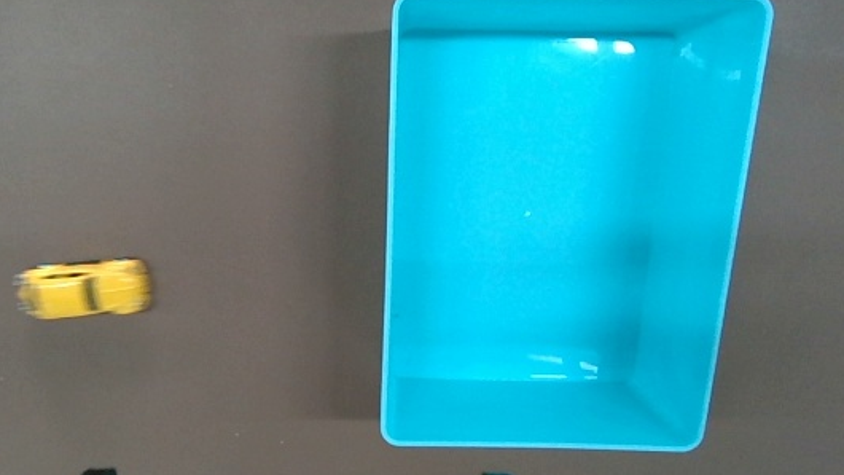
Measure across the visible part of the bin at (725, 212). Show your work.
True span ≈ 25.6 cm
Edges: (387, 214), (739, 223)
Span in pixels = √((739 − 387)² + (223 − 214)²) = 352 px
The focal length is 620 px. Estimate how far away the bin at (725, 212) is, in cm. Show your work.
Depth = focal length × true span / span in pixels = 620 × 25.6 / 352 = 45.1 cm
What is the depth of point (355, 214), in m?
0.524
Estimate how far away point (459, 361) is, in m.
0.551
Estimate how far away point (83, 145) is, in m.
0.518
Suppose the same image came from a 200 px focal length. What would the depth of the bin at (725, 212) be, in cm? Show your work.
Depth = focal length × true span / span in pixels = 200 × 25.6 / 352 = 14.5 cm
